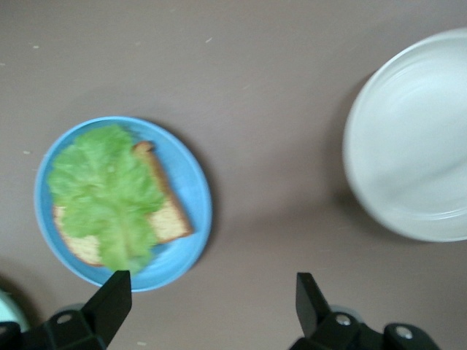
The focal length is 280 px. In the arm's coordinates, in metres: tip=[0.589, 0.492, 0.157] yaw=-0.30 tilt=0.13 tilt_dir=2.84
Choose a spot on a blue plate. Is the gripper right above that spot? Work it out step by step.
Blue plate: pixel (193, 182)
Going straight down, the gripper lands at: (242, 213)
Error right in the picture ~ -0.051 m
Error up in the picture ~ 0.037 m
Picture right, in the arm's axes = (cos(yaw), sin(yaw)) = (cos(-0.30), sin(-0.30)) = (0.955, -0.296)
Picture up, in the arm's axes = (-sin(yaw), cos(yaw)) = (0.296, 0.955)
Move = error right * picture right + error up * picture up = -0.051 * (0.955, -0.296) + 0.037 * (0.296, 0.955) = (-0.038, 0.050) m
Target = tip + move = (0.589, 0.492) + (-0.038, 0.050) = (0.551, 0.542) m
Length of the move = sqrt((-0.038)**2 + 0.050**2) = 0.063 m
Lined up (within 0.02 m)? 0.063 >= 0.02, so no
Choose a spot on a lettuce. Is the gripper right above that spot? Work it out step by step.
Lettuce: pixel (106, 190)
Going straight down, the gripper lands at: (242, 213)
Error right in the picture ~ -0.138 m
Error up in the picture ~ 0.031 m
Picture right, in the arm's axes = (cos(yaw), sin(yaw)) = (cos(-0.30), sin(-0.30)) = (0.955, -0.296)
Picture up, in the arm's axes = (-sin(yaw), cos(yaw)) = (0.296, 0.955)
Move = error right * picture right + error up * picture up = -0.138 * (0.955, -0.296) + 0.031 * (0.296, 0.955) = (-0.123, 0.070) m
Target = tip + move = (0.589, 0.492) + (-0.123, 0.070) = (0.466, 0.562) m
Length of the move = sqrt((-0.123)**2 + 0.070**2) = 0.142 m
Lined up (within 0.02 m)? 0.142 >= 0.02, so no
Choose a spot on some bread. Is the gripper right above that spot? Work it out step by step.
Bread: pixel (170, 219)
Going straight down, the gripper lands at: (242, 213)
Error right in the picture ~ -0.076 m
Error up in the picture ~ -0.004 m
Picture right, in the arm's axes = (cos(yaw), sin(yaw)) = (cos(-0.30), sin(-0.30)) = (0.955, -0.296)
Picture up, in the arm's axes = (-sin(yaw), cos(yaw)) = (0.296, 0.955)
Move = error right * picture right + error up * picture up = -0.076 * (0.955, -0.296) + (-0.004) * (0.296, 0.955) = (-0.074, 0.019) m
Target = tip + move = (0.589, 0.492) + (-0.074, 0.019) = (0.515, 0.511) m
Length of the move = sqrt((-0.074)**2 + 0.019**2) = 0.076 m
Lined up (within 0.02 m)? 0.076 >= 0.02, so no
